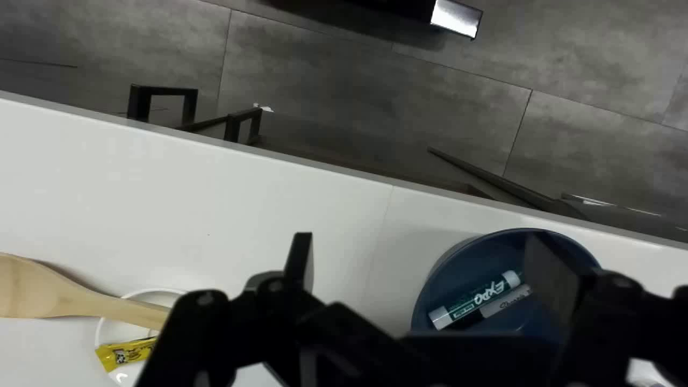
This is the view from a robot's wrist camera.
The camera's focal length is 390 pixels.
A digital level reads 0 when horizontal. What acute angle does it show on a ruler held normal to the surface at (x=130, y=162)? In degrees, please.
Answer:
About 90 deg
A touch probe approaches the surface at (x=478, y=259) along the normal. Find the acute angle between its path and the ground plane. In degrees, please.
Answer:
About 88 deg
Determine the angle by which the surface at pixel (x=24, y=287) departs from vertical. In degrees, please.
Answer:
About 86 deg
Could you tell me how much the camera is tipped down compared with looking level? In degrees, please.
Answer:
About 75 deg
